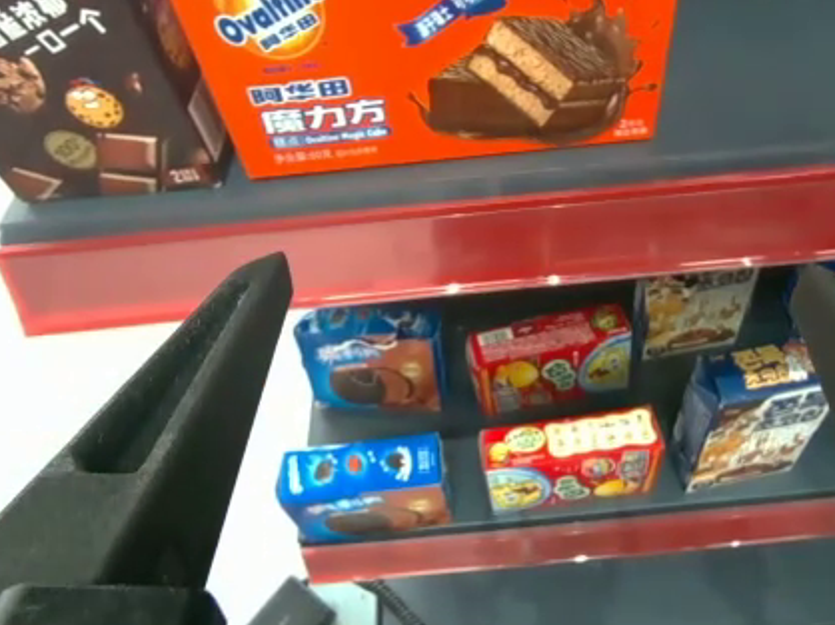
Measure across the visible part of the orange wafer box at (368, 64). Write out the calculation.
Real size ≈ 16.7 cm
Edge pixels: (200, 64), (666, 64)
Size in the image = 666 − 200 = 466 px
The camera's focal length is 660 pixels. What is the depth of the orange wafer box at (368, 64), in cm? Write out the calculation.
Depth = focal length × real size ÷ size in the image = 660 × 16.7 ÷ 466 = 23.7 cm
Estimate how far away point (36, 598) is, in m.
0.065
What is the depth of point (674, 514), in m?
0.581
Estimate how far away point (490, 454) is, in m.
0.549
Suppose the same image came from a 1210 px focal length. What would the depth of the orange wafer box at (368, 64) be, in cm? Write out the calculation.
Depth = focal length × real size ÷ size in the image = 1210 × 16.7 ÷ 466 = 43.4 cm
